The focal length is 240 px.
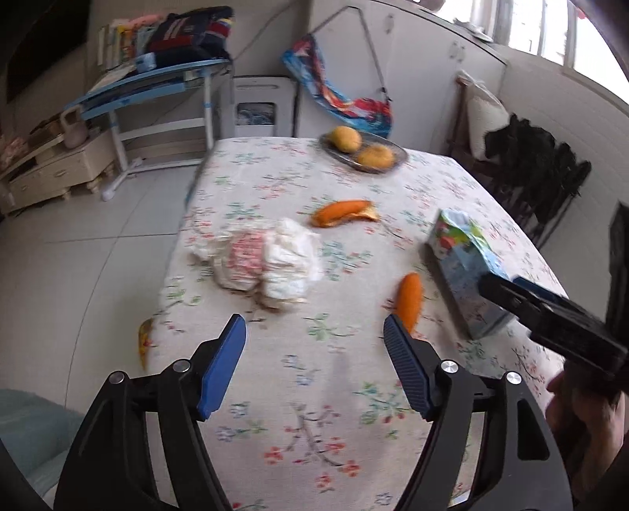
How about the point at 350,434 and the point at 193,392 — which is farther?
the point at 350,434

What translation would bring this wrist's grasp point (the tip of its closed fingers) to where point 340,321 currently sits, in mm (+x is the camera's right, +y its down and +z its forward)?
(20, 13, 39)

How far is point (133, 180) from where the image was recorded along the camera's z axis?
3.438 feet

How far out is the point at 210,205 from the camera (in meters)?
0.241

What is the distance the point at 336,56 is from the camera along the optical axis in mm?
824

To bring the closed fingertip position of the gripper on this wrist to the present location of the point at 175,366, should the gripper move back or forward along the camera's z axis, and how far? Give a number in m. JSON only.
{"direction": "back", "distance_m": 0.062}

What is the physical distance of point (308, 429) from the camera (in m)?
0.114

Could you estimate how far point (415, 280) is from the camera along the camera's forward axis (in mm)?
183

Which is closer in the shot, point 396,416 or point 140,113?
point 396,416

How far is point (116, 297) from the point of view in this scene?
0.587m

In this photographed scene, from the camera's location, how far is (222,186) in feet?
0.876

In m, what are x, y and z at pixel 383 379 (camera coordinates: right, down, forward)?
(0.047, 0.082, 0.140)

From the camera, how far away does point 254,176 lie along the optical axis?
0.292m

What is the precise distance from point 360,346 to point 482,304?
0.103 meters

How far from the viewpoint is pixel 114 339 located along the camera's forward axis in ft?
1.623

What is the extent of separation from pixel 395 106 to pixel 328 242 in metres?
1.188

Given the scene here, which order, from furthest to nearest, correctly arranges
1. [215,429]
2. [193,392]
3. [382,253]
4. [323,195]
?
1. [323,195]
2. [382,253]
3. [215,429]
4. [193,392]

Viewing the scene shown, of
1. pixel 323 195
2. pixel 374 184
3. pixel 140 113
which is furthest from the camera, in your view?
pixel 140 113

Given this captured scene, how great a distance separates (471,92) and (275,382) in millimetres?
1527

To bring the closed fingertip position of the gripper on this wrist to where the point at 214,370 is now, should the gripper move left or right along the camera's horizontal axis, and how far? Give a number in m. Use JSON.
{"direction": "left", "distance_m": 0.034}

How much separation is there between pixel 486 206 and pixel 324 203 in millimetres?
292

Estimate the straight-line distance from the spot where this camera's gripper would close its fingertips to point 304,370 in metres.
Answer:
0.039

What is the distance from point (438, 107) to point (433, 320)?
1.366m

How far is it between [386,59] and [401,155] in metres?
0.922

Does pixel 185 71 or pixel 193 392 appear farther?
pixel 185 71

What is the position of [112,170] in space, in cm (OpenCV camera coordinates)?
(-123.0, -51.9, 103.4)

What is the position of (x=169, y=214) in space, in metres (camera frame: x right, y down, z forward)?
(-0.606, -0.175, 0.885)
